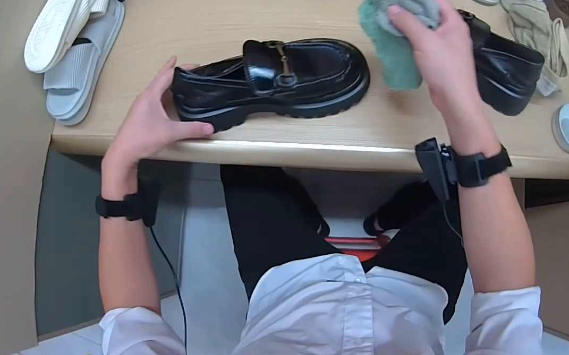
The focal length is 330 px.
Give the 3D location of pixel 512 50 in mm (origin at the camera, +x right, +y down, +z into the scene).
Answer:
(312, -169, 343)

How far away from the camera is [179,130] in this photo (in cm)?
40.2

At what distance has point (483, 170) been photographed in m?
0.289

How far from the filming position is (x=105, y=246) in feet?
1.232

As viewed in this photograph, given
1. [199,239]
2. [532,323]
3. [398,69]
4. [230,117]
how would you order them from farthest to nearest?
[199,239] > [230,117] > [398,69] > [532,323]

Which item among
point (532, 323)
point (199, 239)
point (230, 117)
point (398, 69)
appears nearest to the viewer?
point (532, 323)

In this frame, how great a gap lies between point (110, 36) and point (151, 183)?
0.297 m

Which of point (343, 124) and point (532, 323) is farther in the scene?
point (343, 124)

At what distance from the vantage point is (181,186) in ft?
3.877

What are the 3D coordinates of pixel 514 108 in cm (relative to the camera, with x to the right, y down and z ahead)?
(35.3, -10.1, 40.4)

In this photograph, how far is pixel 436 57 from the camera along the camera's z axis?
275mm

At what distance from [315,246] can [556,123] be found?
583mm

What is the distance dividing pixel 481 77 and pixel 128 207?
516 millimetres

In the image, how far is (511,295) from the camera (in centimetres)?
27.4

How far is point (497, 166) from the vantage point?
0.935 ft

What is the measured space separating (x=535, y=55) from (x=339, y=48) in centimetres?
28.1

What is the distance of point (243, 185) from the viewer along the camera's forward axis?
28.67 inches

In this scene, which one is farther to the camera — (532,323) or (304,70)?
(304,70)

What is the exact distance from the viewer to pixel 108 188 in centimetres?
36.7

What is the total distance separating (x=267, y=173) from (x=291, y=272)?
289 mm

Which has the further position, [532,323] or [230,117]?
[230,117]

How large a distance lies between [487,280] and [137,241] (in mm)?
429

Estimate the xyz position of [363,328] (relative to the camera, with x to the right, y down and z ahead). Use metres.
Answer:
(0.093, 0.184, 0.357)
